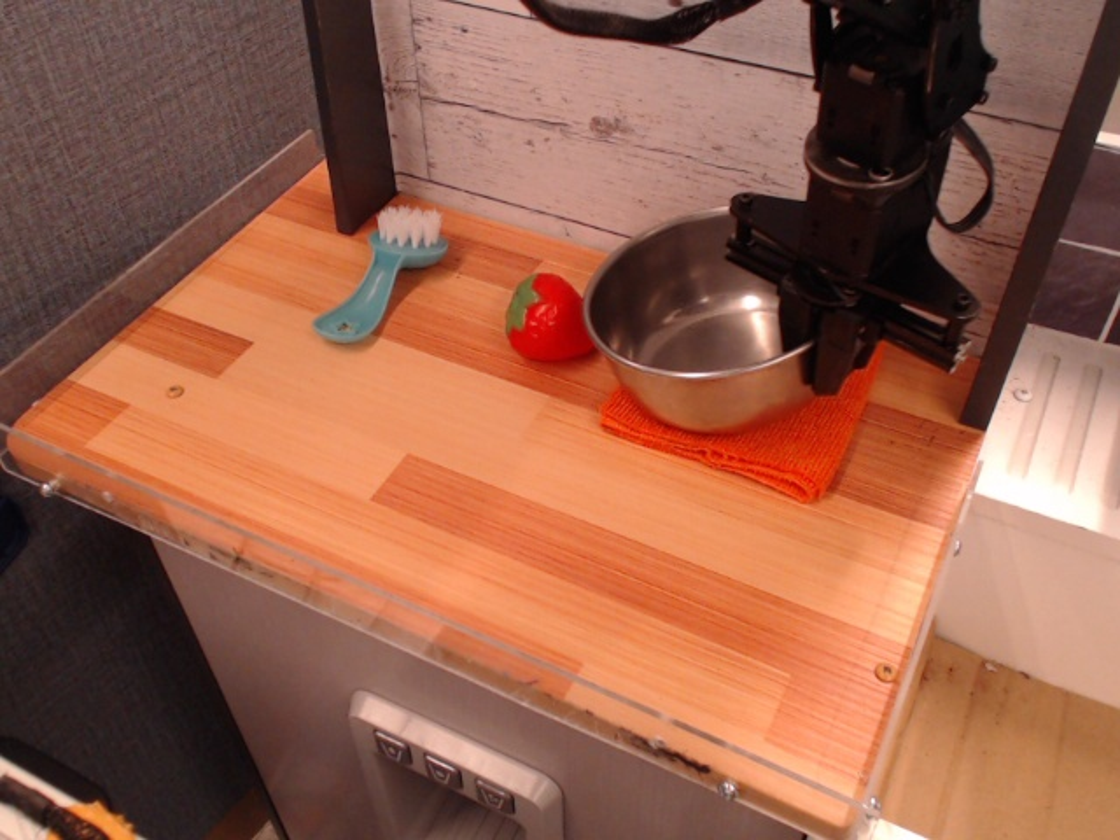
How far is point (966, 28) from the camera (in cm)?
31.2
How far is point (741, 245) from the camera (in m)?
0.424
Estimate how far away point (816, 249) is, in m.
0.386
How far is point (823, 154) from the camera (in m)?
0.355
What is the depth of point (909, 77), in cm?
32.3
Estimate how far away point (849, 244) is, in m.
0.373
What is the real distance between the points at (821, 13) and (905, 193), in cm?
7.2
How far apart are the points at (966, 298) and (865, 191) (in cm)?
5.8
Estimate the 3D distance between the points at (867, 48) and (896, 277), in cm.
8.4
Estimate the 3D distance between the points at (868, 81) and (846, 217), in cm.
5.3
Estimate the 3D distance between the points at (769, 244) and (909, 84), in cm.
10.8
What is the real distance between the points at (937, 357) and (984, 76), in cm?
9.8
